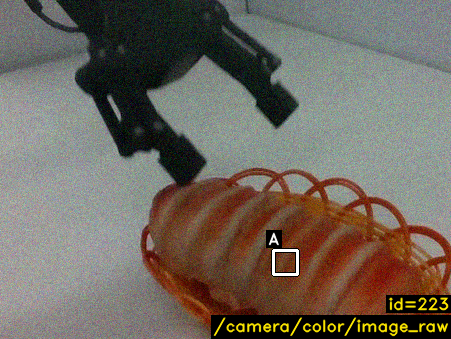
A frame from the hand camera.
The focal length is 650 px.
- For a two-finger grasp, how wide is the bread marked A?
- Approx. 5.5 centimetres
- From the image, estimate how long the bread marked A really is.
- Approx. 13.9 centimetres
